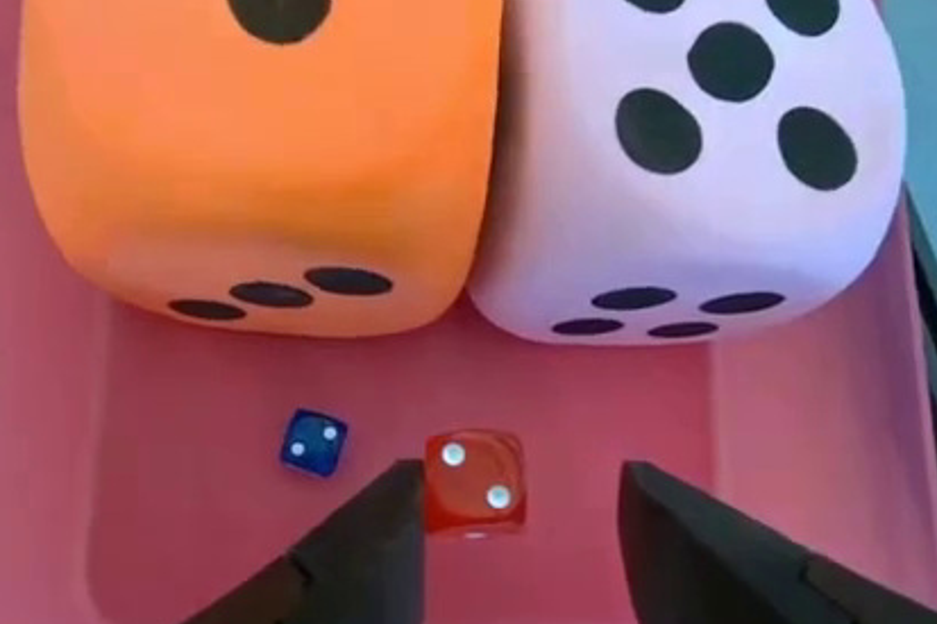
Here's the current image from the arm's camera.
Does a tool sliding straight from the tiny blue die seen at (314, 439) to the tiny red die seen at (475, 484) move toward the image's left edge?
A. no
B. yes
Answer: A.
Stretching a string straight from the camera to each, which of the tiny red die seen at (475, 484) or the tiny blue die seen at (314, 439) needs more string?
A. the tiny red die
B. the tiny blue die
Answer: B.
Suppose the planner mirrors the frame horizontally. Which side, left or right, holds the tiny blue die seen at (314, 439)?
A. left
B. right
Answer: B.
